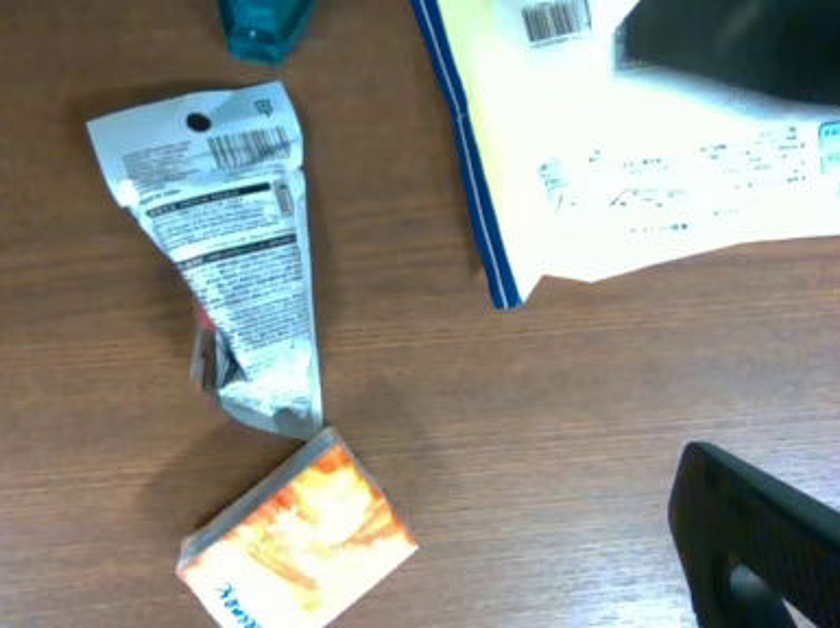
Depth-wise, along the approach, the packet at x=199, y=151 lies in front of the fingers by 18.1 cm.
Horizontally, the packet at x=199, y=151 is offset from the gripper to the left.
